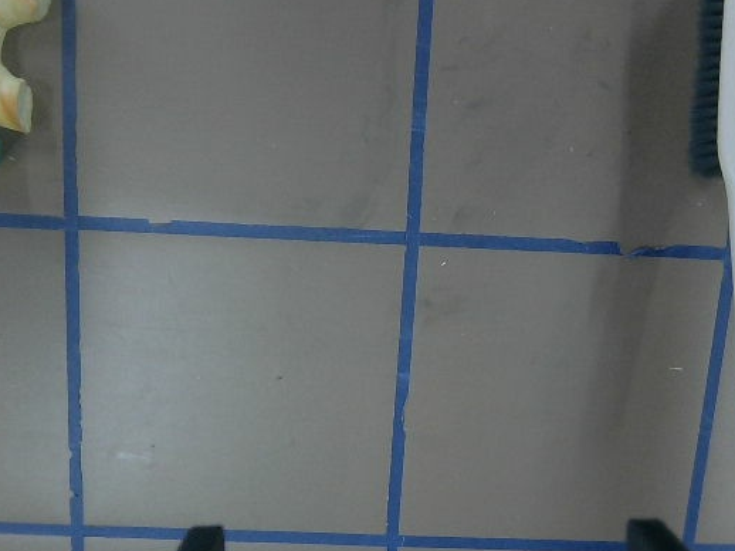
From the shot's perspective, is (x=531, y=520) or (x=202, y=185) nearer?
(x=202, y=185)

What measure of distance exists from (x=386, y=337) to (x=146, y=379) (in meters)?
0.183

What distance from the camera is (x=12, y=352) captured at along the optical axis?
49.1 centimetres

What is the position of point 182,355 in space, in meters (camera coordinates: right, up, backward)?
(-0.139, -0.060, -0.493)

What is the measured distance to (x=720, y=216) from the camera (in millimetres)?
483

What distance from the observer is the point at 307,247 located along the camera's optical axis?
48.3 centimetres

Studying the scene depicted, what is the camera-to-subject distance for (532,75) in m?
0.467

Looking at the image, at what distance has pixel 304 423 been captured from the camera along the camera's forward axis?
0.502 m

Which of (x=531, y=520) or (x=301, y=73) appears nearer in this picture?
(x=301, y=73)

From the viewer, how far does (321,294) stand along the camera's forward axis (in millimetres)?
488

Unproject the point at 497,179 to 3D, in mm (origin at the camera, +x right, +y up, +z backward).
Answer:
(94, 70, -477)

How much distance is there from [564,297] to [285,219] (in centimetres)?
21.5

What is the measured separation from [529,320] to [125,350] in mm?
304

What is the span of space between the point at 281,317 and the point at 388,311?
8.0cm

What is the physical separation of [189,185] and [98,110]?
0.081 meters

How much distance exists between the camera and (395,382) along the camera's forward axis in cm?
49.8

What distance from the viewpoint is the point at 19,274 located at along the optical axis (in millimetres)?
483

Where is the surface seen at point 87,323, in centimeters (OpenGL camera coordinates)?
(-20.7, -3.5, -48.8)

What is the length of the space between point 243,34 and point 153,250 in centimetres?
16.5

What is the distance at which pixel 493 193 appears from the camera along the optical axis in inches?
18.85
